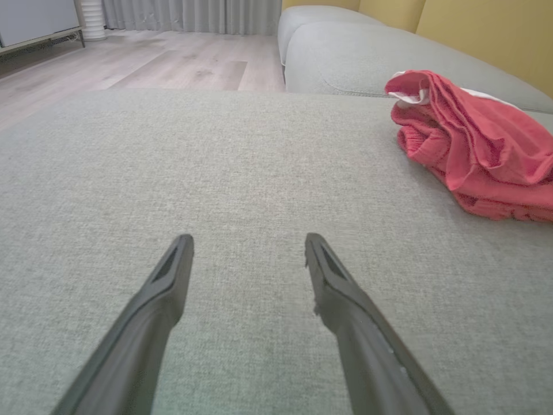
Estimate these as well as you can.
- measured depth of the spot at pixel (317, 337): 5.4 inches
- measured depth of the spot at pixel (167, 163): 8.9 inches
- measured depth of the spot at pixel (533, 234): 7.9 inches
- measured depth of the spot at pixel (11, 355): 4.5 inches
